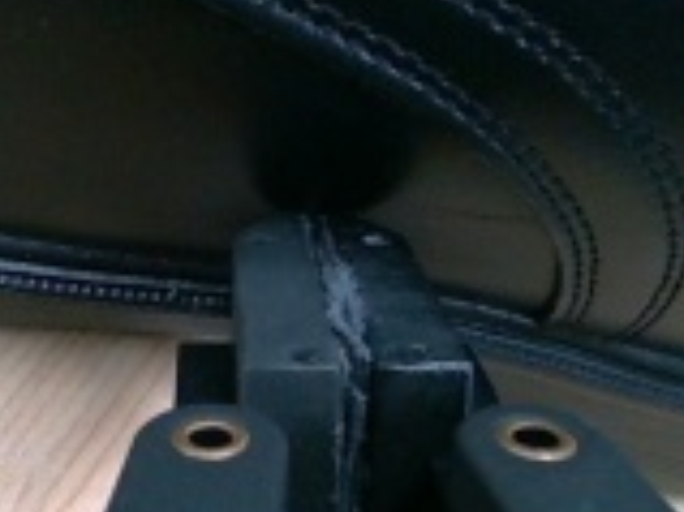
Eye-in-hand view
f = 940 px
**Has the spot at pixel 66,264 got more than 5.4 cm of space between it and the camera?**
Yep

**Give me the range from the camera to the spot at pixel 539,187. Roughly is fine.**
The camera is 10 cm from the spot at pixel 539,187.

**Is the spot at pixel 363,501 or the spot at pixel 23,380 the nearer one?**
The spot at pixel 363,501 is nearer the lens.

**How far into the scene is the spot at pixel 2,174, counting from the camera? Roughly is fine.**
About 9 cm.

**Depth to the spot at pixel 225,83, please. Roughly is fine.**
Estimated at 9 cm.

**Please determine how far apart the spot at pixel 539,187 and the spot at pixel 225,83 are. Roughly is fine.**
Around 3 cm, point to point.

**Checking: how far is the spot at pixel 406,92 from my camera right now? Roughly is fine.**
Roughly 9 cm.

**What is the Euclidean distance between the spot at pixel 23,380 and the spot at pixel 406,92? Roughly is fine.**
Around 6 cm, point to point.

